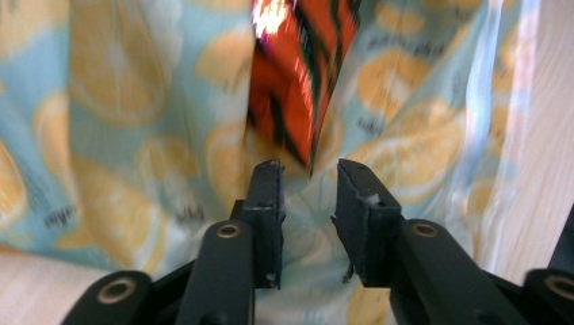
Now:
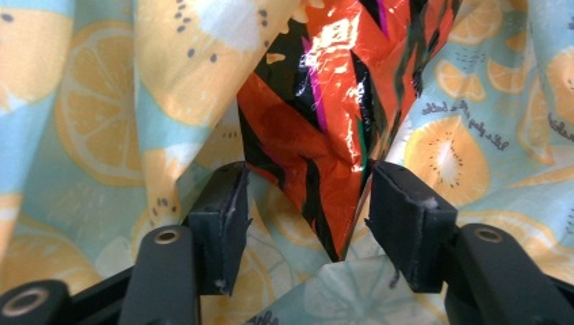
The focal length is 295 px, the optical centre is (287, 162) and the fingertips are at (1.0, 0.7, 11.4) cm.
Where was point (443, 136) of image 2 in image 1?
[388, 66]
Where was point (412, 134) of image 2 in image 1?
[360, 70]
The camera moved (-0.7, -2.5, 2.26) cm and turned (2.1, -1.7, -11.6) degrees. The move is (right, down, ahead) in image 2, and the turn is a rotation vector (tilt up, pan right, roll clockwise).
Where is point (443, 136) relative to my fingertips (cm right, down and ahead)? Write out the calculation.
Match in image 1: (388, 66)
Lens distortion: small
With the camera's turn undone = (388, 66) rotated by (-2.1, 1.7, 11.6) degrees = (413, 100)
Shift in y = 100 − 136 = -36 px
Pixels from centre = 100 − 162 = -62 px
Depth = (focal length × move down − pixels from centre × move ahead) / shift = (295 × (-2.5) − (-62) × 2.26) / (-36) = (-737.5 − (-140.12)) / (-36) = -597.38 / (-36) = 16.6 cm
Right of the camera = (x − centre x) × depth / focal length = (443 − 287) × 16.6 / 295 = 8.8 cm
Down from the camera = (y − centre y) × depth / focal length = (136 − 162) × 16.6 / 295 = -1.5 cm
Offset = (right, down, depth) − fingertips = (8.8, -1.5, 16.6) − (1.0, 0.7, 11.4) = (7.8, -2.2, 5.2) cm
Between the fingers? no
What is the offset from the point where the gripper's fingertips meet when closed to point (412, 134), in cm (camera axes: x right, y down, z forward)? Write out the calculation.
Match in image 1: (360, 70)
Lens distortion: small
With the camera's turn undone = (360, 70) rotated by (-2.1, 1.7, 11.6) degrees = (385, 98)
Shift in y = 98 − 134 = -36 px
Pixels from centre = 98 − 162 = -64 px
Depth = (focal length × move down − pixels from centre × move ahead) / shift = (295 × (-2.5) − (-64) × 2.26) / (-36) = (-737.5 − (-144.64)) / (-36) = -592.86 / (-36) = 16.5 cm
Right of the camera = (x − centre x) × depth / focal length = (412 − 287) × 16.5 / 295 = 7.0 cm
Down from the camera = (y − centre y) × depth / focal length = (134 − 162) × 16.5 / 295 = -1.6 cm
Offset = (right, down, depth) − fingertips = (7.0, -1.6, 16.5) − (1.0, 0.7, 11.4) = (6.0, -2.3, 5.1) cm
Between the fingers? no
